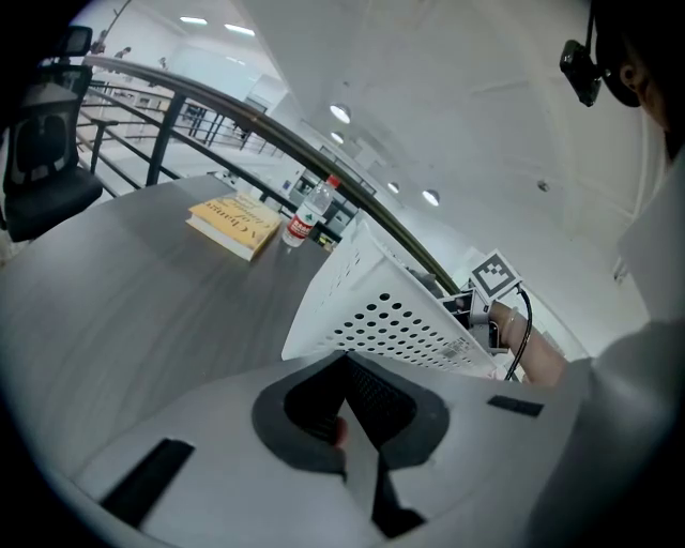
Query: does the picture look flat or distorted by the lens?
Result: distorted, with a fisheye look and dark corners
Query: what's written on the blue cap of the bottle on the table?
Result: the bottle's cap is red, not blue, and no writing can be made out on it.
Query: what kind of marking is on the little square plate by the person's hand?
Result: it has a black and white blocky pattern, like a fiducial marker.
Query: I want to know how far the white perforated basket located at (396, 311) is from the camera.
Result: 14.2 cm
Query: Give me the range from the camera to point (404, 245).
Result: 76.2 cm
Query: What's the camera's distance to the yellow book located at (230, 219)?
Result: 30.5 cm
